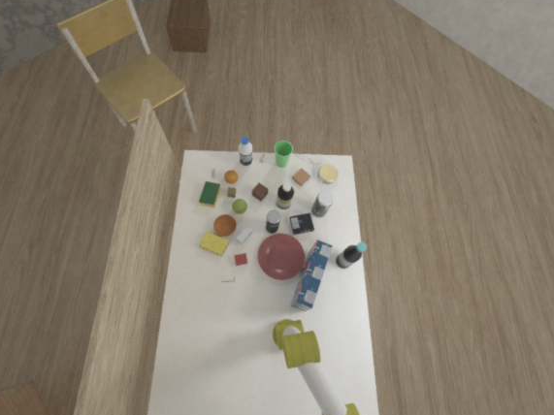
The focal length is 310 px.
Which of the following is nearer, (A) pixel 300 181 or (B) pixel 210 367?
(B) pixel 210 367

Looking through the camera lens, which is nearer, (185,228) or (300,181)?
(185,228)

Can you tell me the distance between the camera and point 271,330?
1.110 meters

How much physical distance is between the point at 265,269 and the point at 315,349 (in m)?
0.450

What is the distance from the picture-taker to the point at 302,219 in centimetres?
124.9

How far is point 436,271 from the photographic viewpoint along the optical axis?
6.741 feet

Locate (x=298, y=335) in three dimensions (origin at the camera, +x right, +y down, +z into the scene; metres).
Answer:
(0.055, 0.329, 0.792)

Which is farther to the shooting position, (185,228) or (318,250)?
(185,228)

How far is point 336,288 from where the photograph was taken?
1182 millimetres

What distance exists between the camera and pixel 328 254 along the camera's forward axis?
105.1 cm

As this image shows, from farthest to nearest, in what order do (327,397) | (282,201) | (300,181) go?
(300,181) → (282,201) → (327,397)

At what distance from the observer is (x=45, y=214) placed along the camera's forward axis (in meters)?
2.017

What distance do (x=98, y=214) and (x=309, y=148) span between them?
5.133ft

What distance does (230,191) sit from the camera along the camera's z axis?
1.269 metres

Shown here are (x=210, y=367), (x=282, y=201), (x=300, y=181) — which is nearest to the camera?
(x=210, y=367)

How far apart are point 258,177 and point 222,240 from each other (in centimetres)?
32.4

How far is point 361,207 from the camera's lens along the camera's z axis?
219.3 cm

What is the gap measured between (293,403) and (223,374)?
25.1 cm

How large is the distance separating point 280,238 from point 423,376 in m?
1.330

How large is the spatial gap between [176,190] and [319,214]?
0.713 metres

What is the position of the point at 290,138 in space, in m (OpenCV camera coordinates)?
(0.105, -0.537, 2.373)

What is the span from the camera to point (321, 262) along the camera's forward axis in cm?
104.0

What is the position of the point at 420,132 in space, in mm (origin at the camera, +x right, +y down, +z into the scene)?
(1142, -599, 2473)
